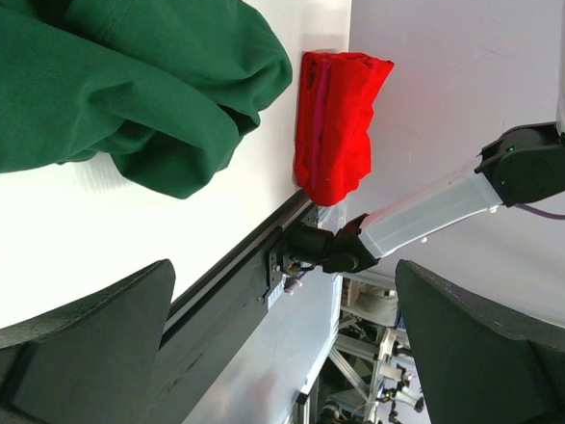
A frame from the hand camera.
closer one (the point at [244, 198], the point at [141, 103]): The point at [141, 103]
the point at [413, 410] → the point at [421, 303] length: 3930 mm
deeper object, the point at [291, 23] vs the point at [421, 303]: The point at [291, 23]
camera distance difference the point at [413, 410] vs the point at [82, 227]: 3135 mm
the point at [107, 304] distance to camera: 96 mm
